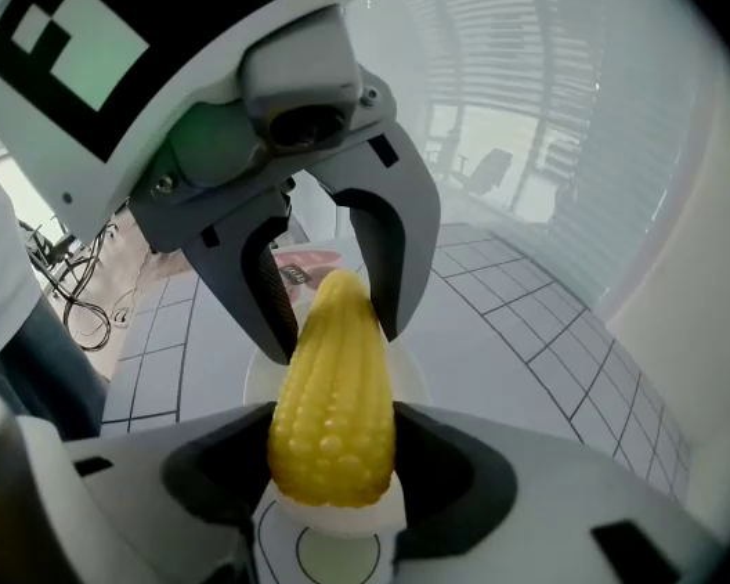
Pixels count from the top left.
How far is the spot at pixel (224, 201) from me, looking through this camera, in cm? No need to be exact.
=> 7 cm
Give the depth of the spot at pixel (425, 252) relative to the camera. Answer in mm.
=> 113 mm
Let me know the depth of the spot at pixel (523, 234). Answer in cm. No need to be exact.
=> 35 cm
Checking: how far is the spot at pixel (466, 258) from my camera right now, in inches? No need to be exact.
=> 12 in
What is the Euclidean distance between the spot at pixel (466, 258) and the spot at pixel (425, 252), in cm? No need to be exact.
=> 23 cm
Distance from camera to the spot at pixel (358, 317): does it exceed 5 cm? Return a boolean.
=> true
